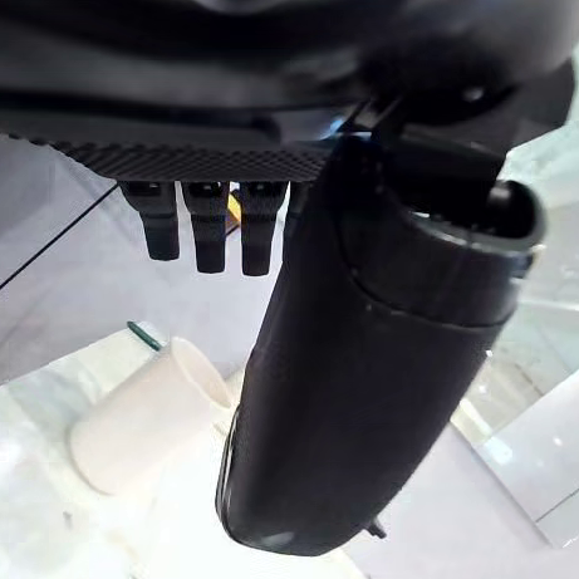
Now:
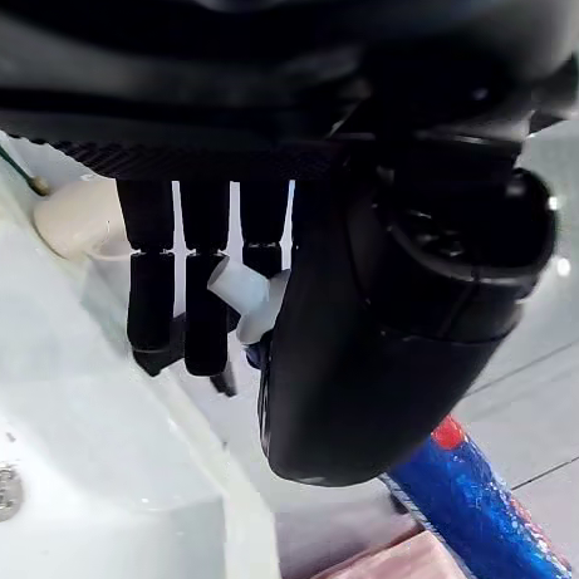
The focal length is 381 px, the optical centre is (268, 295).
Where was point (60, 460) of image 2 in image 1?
out of view
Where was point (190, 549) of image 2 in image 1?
out of view
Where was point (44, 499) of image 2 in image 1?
out of view
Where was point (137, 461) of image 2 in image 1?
out of view
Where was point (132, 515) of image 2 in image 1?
out of view
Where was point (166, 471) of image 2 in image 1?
out of view
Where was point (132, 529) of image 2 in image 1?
out of view
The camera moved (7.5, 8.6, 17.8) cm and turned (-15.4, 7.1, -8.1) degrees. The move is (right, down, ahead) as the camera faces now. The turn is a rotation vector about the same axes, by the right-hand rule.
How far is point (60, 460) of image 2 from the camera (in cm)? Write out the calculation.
Match in image 1: out of view, so can't triangulate
Depth ≈ 45.9 cm
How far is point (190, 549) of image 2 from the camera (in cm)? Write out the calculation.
Match in image 1: out of view, so can't triangulate
Depth ≈ 48.5 cm
